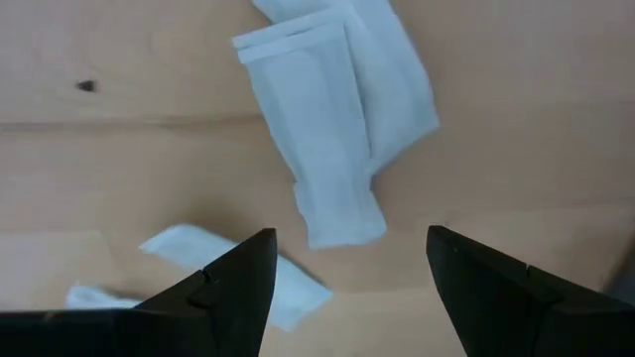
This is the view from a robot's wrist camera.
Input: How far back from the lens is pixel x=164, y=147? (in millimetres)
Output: 116 mm
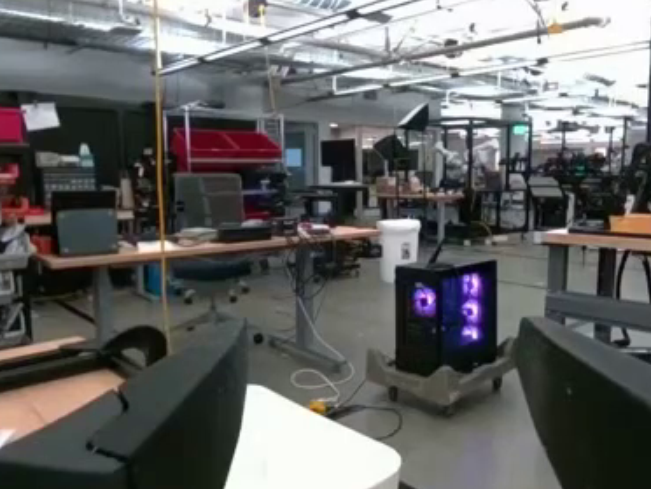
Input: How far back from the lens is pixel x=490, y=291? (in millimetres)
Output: 2525 mm
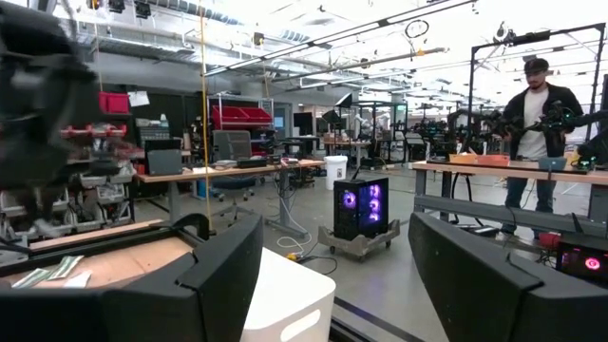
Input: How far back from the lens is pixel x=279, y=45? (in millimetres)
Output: 4889 mm
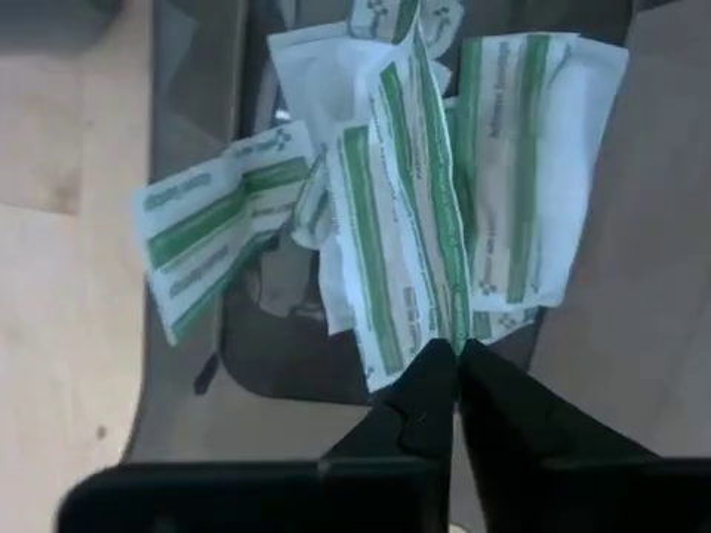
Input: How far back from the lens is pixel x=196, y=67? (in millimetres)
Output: 151 mm
